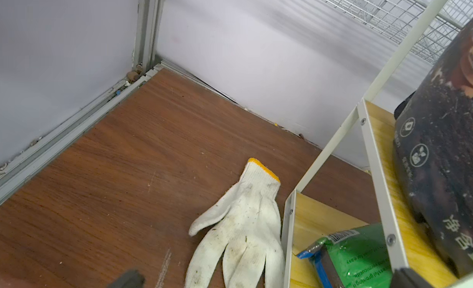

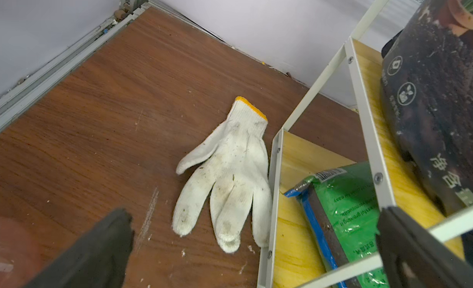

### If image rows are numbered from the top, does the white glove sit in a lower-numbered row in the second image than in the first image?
yes

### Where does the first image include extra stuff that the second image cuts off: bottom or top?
top

